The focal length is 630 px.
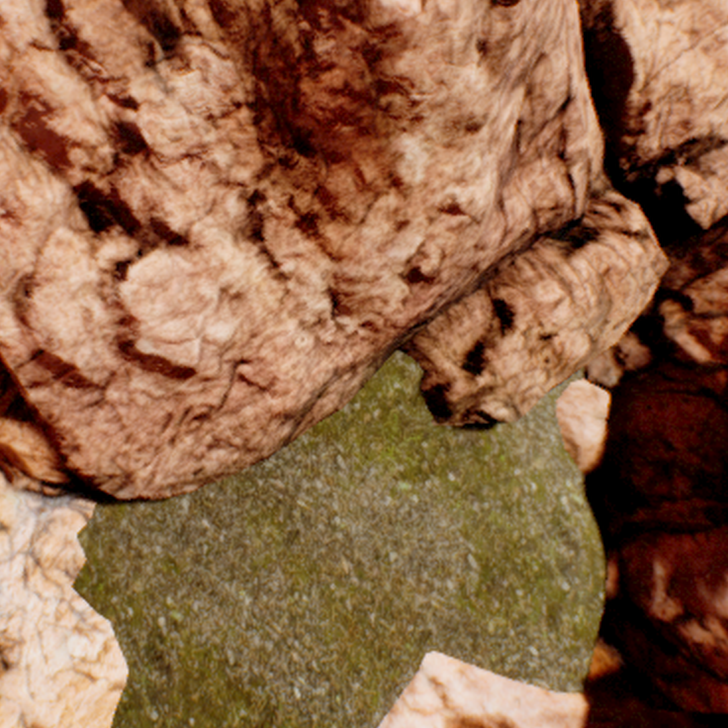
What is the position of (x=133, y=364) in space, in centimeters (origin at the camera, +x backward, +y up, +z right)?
(-542, 0, -203)

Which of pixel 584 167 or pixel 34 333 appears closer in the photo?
pixel 34 333

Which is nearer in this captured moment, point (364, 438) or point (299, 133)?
point (299, 133)

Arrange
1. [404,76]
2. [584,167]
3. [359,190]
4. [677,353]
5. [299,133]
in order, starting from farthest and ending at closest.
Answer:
[677,353] → [584,167] → [359,190] → [299,133] → [404,76]

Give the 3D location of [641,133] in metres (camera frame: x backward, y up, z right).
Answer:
(-6.55, 2.39, 2.84)

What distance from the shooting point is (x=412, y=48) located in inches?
159

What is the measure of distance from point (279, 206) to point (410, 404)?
103 inches

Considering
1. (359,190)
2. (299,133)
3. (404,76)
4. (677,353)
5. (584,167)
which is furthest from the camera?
(677,353)

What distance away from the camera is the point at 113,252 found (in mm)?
4926

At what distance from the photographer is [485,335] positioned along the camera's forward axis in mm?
6526

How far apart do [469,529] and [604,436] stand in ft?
5.91

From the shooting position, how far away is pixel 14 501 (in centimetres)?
628

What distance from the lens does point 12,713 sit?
19.9ft

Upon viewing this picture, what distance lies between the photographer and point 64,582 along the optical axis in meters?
6.51

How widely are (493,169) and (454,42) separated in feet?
4.04

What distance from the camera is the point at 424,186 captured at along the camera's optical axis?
4922 millimetres

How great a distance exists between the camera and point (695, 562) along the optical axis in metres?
6.45

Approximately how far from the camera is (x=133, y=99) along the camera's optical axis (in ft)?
14.6

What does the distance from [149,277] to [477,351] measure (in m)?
3.31

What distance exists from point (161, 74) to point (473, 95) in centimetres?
229

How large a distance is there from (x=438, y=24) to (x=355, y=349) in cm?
297

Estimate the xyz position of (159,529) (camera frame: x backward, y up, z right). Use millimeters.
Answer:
(-6538, -1669, -2118)
